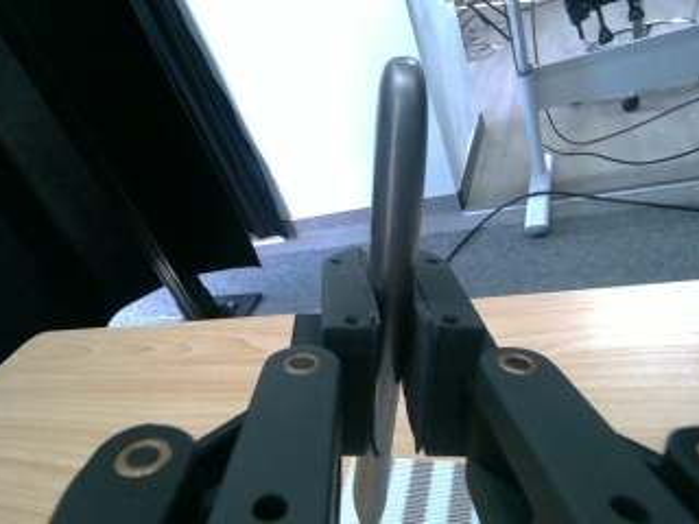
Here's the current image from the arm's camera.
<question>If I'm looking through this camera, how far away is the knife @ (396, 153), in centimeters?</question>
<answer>8</answer>
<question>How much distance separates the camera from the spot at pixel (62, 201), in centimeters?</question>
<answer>137</answer>
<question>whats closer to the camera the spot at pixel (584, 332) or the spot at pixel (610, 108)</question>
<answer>spot at pixel (584, 332)</answer>
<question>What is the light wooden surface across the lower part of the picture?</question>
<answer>A tabletop</answer>
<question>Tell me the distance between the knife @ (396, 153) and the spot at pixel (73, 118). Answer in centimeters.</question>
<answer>149</answer>
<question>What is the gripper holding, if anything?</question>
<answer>It is holding a long, smooth, silver-grey metal utensil that looks like a knife.</answer>
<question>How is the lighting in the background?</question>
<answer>Bright, with a washed-out white area</answer>
